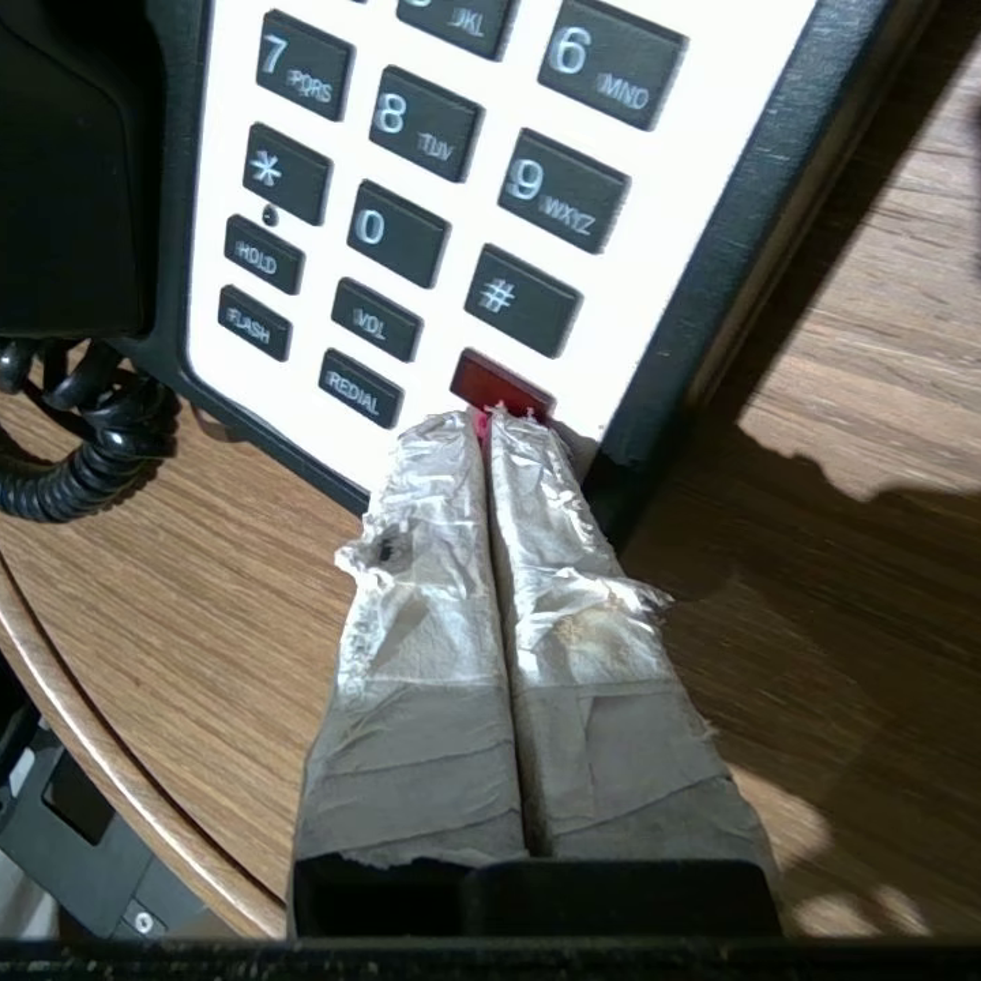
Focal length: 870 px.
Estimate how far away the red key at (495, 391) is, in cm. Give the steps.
Actual size: about 1.5 cm
Opposite edges: (456, 368), (548, 423)
Size in the image = sqrt((548 - 456)^2 + (423 - 368)^2) = 107 px
Depth = focal length * actual size / size in the image = 870 * 1.5 / 107 = 12.2 cm
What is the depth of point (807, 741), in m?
0.15
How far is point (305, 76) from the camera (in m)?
0.11
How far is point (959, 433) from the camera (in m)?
0.12
